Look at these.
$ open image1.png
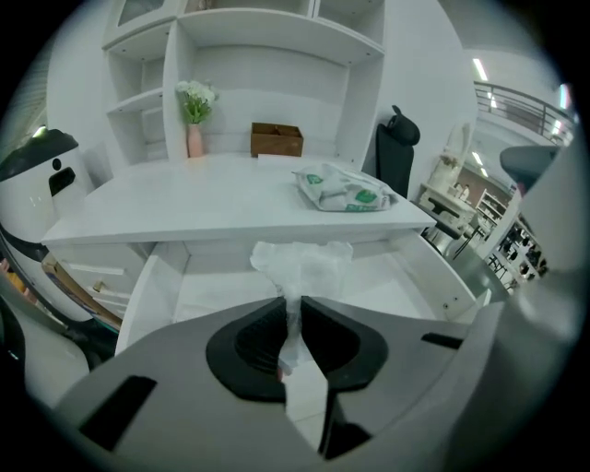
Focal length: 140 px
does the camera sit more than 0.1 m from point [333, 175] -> Yes
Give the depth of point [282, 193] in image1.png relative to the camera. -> 0.225 m
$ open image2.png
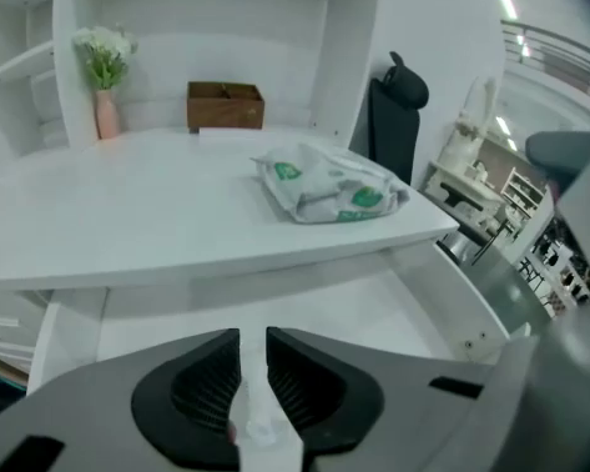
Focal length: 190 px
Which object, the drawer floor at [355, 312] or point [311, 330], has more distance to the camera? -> The drawer floor at [355, 312]
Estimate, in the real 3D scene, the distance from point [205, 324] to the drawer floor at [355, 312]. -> 0.210 m
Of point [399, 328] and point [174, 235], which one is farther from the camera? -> Point [399, 328]
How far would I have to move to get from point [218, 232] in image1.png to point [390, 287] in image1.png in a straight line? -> 0.331 m
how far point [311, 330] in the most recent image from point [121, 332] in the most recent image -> 0.235 m
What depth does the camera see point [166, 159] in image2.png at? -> 0.236 m
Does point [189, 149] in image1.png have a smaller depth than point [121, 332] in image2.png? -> No
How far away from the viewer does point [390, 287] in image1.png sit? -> 0.249 m
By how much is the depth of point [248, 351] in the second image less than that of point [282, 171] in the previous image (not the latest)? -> 0.148 m
